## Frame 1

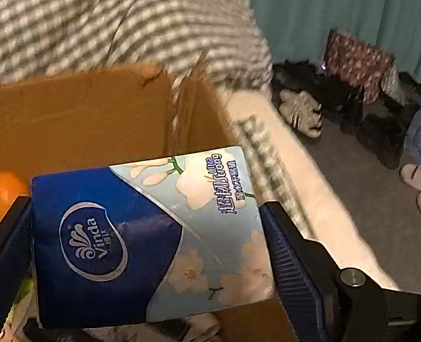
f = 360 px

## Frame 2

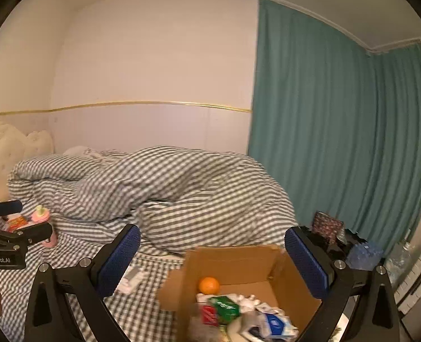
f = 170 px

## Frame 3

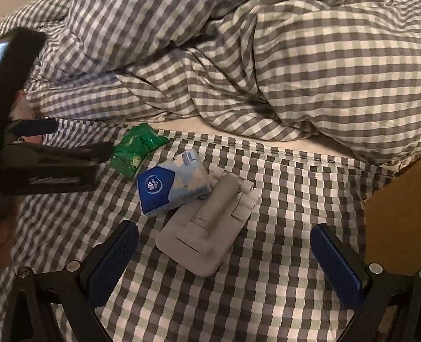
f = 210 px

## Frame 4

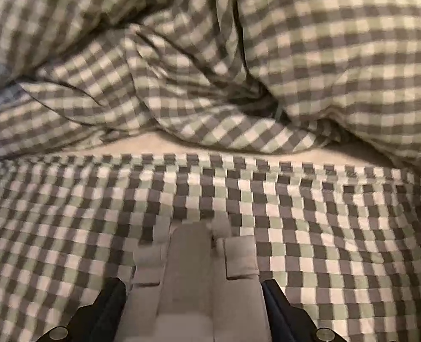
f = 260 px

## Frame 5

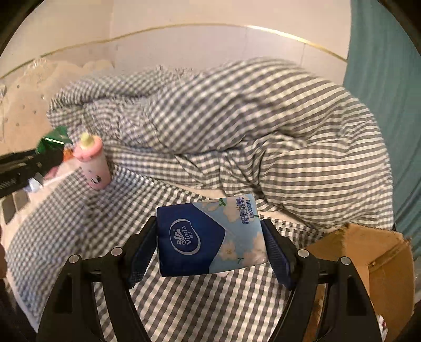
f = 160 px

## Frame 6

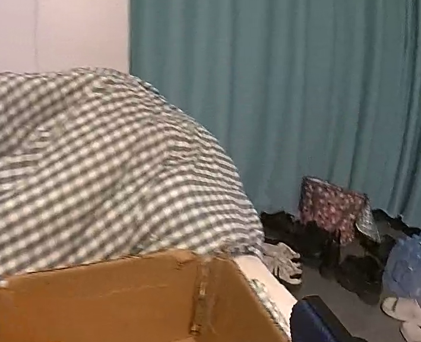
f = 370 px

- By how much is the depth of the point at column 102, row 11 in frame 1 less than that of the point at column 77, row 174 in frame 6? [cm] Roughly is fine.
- 9cm
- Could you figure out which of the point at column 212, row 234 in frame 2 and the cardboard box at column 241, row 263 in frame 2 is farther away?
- the point at column 212, row 234 in frame 2
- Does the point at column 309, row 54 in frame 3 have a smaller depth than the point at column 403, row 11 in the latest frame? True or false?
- true
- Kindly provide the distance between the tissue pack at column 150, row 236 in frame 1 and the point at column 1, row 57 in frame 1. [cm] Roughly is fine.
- 36cm
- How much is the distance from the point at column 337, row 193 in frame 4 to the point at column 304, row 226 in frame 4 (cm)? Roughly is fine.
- 4cm
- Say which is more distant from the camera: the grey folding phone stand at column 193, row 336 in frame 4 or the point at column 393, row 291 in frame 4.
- the point at column 393, row 291 in frame 4
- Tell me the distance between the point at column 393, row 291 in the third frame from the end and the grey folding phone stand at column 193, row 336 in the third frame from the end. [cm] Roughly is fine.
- 14cm
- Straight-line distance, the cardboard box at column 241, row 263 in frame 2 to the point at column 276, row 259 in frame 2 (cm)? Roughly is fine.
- 9cm
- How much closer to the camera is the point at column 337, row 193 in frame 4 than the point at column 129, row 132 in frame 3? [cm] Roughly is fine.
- 10cm
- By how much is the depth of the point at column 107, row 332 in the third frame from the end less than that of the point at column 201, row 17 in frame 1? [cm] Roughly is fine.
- 36cm
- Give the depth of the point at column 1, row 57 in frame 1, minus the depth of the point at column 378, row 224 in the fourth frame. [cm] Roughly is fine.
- 17cm
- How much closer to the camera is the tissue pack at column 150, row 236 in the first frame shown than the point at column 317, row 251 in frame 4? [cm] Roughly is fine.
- 5cm
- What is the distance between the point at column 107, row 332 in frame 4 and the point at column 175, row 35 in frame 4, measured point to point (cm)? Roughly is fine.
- 20cm
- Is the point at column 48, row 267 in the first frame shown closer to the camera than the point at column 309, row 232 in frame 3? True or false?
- true
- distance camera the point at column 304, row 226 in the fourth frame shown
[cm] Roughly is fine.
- 17cm
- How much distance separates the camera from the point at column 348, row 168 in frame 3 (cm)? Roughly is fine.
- 22cm
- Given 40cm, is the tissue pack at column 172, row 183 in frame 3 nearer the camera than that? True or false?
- true
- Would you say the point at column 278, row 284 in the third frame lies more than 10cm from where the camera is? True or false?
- true
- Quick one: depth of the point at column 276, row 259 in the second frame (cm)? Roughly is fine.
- 39cm
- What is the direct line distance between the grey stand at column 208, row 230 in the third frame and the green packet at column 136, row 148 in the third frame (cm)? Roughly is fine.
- 14cm
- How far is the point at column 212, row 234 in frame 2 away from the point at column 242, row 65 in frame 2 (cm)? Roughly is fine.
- 126cm
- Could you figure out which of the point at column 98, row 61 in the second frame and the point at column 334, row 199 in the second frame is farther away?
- the point at column 334, row 199 in the second frame
